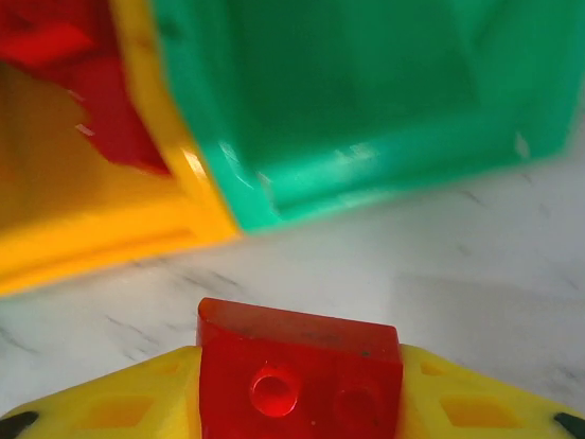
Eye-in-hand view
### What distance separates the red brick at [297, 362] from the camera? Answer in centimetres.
About 8.4 cm.

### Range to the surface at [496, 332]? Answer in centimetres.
About 17.2 cm.

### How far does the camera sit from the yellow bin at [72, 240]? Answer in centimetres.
Around 15.9 cm.

